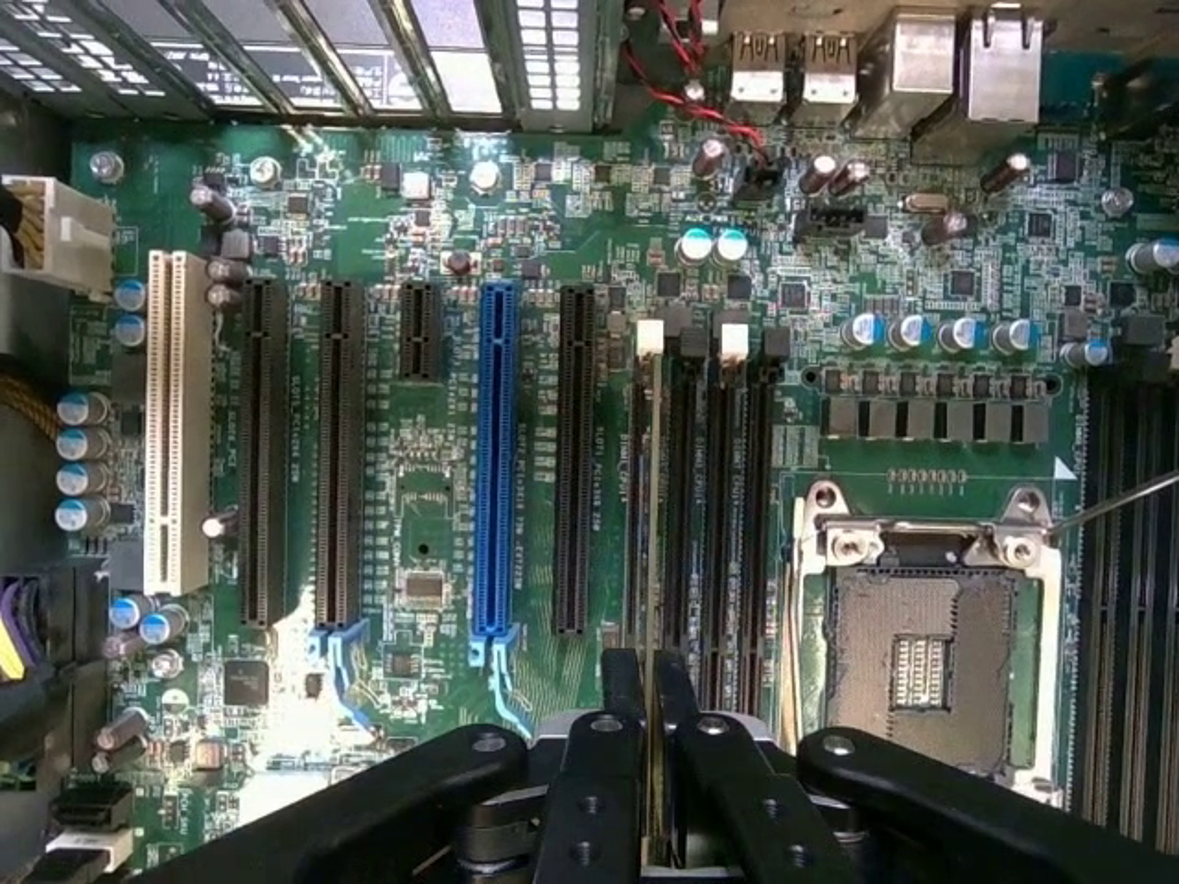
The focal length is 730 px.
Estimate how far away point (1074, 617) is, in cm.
19.7
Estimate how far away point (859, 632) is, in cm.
19.5
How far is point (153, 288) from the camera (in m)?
0.177
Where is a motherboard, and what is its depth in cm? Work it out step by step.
Pixel: (562, 396)
Edge pixels: (81, 495), (1081, 478)
Span in pixels = √((1081 − 81)² + (495 − 478)²) = 1000 px
Actual span ≈ 26.8 cm
Depth = focal length × actual span ÷ span in pixels = 730 × 26.8 ÷ 1000 = 19.6 cm
